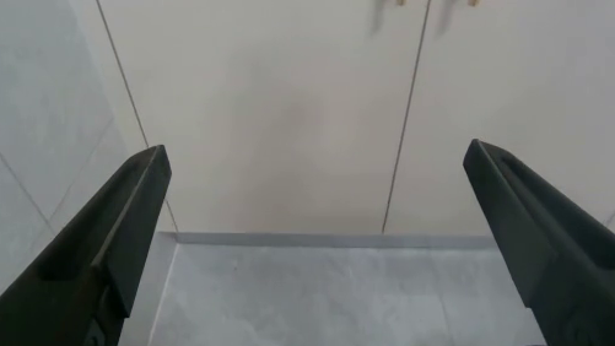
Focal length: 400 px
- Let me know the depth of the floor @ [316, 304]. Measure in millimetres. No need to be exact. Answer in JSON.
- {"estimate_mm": 742}
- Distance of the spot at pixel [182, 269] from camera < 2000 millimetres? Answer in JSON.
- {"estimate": true}
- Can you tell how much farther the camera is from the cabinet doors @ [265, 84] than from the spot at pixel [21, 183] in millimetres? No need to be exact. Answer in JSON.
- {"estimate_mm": 143}
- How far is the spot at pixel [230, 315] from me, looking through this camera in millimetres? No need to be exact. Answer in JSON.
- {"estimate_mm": 719}
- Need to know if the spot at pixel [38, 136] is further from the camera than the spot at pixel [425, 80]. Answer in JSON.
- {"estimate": false}
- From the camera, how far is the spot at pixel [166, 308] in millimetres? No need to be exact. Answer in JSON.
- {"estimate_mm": 716}
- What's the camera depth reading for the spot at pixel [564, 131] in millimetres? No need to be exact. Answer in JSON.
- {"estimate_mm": 599}
